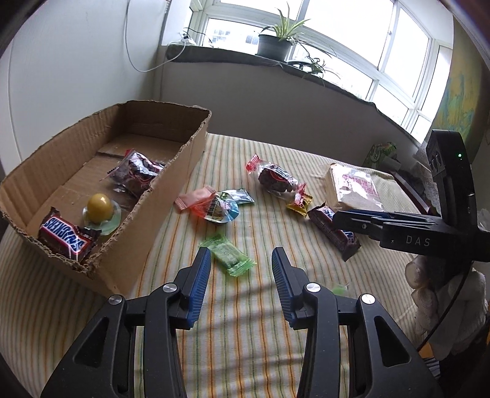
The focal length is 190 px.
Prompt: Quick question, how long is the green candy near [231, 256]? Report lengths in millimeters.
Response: 40 millimeters

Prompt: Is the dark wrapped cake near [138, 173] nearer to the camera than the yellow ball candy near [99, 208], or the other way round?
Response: the yellow ball candy

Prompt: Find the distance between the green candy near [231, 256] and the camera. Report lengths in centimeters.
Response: 14 centimeters

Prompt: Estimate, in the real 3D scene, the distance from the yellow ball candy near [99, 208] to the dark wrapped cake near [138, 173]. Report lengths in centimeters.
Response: 4 centimeters

